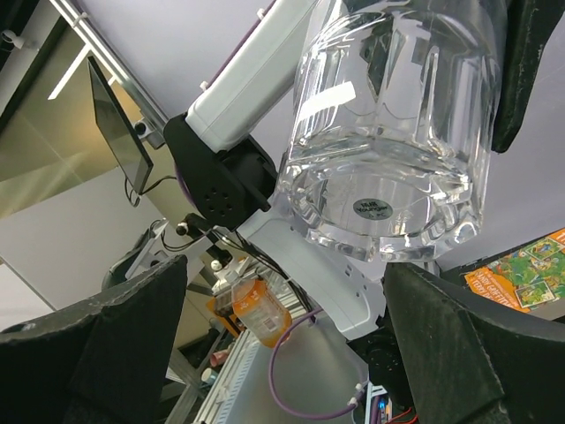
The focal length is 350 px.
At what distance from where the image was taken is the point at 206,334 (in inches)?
125.84

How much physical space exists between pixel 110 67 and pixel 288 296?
72.0 cm

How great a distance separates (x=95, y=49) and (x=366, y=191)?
0.79 meters

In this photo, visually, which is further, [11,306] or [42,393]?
[11,306]

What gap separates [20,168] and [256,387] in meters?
3.62

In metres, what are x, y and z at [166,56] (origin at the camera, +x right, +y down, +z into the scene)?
(-0.237, -0.316, 0.680)

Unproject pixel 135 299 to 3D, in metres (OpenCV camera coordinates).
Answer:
(-0.043, 0.024, 0.099)

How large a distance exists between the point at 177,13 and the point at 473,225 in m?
0.70

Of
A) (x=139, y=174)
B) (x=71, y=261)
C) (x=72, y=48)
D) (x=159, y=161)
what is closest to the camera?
(x=139, y=174)

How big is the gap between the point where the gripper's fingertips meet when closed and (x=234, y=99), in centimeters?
22.0

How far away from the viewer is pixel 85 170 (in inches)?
119.99

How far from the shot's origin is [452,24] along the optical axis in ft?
0.33

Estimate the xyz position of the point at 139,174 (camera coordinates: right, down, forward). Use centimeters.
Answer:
(-29.6, -8.4, 69.8)

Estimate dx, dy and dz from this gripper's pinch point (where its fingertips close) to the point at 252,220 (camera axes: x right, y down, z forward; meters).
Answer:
(-0.035, -0.014, 0.226)

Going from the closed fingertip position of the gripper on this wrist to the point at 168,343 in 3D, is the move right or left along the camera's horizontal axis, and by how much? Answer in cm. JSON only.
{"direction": "left", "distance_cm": 4.1}

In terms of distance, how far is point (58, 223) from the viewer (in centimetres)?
201.5

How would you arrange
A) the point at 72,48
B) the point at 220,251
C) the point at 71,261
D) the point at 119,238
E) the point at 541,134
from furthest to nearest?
the point at 72,48 > the point at 119,238 > the point at 71,261 > the point at 220,251 > the point at 541,134

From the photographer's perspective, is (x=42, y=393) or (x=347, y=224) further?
(x=347, y=224)

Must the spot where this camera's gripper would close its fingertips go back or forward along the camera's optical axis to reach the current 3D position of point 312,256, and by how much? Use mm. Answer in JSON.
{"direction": "forward", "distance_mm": 240}

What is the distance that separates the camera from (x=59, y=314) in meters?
0.08

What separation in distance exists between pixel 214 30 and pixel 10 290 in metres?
2.44

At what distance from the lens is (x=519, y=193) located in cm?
60.7

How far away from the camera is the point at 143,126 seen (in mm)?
727

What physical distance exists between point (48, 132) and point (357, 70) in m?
3.62

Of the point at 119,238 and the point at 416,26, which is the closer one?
the point at 416,26

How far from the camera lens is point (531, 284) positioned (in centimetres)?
46.6

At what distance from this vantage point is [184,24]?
64.2 centimetres
